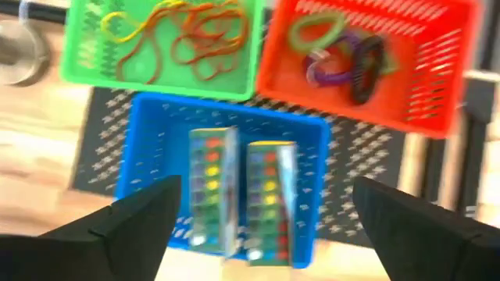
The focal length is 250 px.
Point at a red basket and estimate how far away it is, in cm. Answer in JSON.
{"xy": [427, 26], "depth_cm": 22.9}
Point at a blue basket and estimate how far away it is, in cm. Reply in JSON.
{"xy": [167, 115], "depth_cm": 22.8}
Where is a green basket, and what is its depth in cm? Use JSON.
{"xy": [94, 54], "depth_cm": 22.1}
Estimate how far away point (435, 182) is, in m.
0.36
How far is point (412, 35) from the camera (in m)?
0.24
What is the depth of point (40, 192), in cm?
38.4
